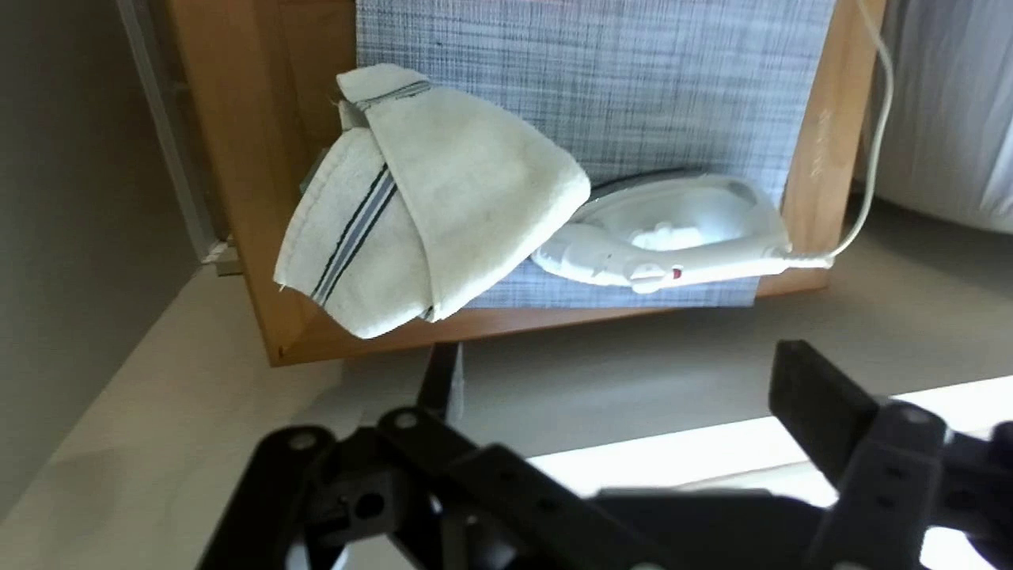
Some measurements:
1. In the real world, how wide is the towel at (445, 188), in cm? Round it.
Around 16cm, I'd say.
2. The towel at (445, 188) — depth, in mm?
That's 418mm.
